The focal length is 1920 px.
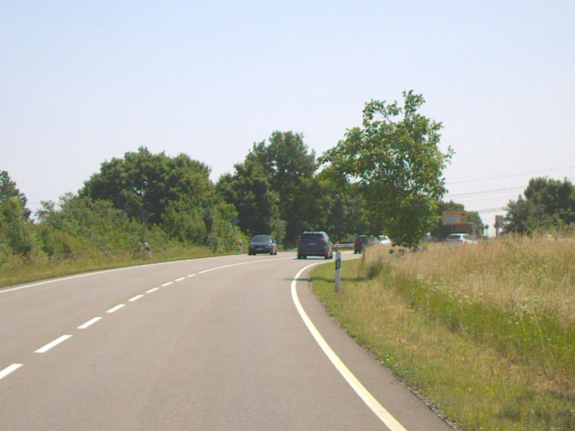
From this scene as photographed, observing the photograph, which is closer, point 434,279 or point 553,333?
point 553,333

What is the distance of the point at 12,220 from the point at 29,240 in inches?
568

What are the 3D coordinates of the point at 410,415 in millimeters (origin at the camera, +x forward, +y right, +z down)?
(15882, 1016, 1643)

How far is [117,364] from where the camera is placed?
21.1 metres

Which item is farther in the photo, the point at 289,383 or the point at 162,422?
the point at 289,383

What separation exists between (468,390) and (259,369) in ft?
9.98

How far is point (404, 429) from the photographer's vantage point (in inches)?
576

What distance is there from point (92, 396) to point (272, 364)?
15.4 ft

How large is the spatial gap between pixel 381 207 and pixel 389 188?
13.1 feet

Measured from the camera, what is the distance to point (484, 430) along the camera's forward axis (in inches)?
588

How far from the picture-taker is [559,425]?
594 inches

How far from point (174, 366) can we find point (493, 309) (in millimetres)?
9232

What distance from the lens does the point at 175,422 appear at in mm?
14908

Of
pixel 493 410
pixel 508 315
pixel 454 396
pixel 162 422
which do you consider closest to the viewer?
pixel 162 422

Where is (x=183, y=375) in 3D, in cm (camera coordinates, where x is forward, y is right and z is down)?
(1954, -106, 163)

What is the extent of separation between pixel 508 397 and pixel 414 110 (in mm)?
45835

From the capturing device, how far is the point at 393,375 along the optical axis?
20.0 meters

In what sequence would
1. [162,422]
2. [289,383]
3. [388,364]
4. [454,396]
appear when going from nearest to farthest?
[162,422] < [454,396] < [289,383] < [388,364]

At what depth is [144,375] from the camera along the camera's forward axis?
19.5 m

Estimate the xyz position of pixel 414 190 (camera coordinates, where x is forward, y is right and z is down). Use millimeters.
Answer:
(61716, 4079, -812)

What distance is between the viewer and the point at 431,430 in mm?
14636

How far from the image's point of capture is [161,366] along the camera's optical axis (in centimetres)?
2095

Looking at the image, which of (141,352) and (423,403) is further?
(141,352)
